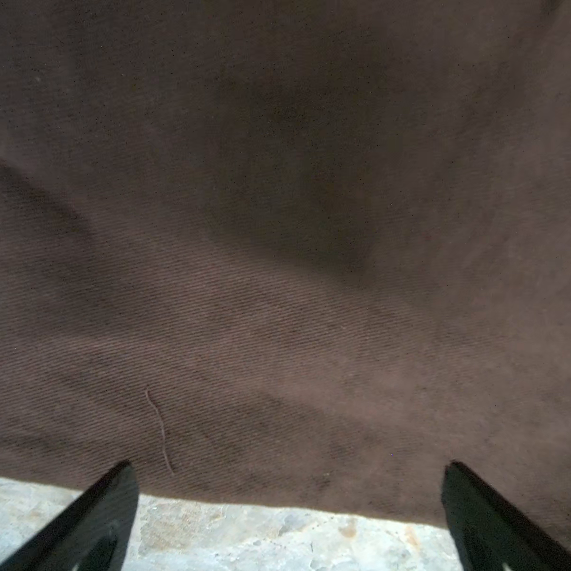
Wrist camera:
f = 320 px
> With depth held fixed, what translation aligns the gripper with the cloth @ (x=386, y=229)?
right by 1.7 inches, then up by 2.0 inches
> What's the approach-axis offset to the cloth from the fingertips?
2.7 inches
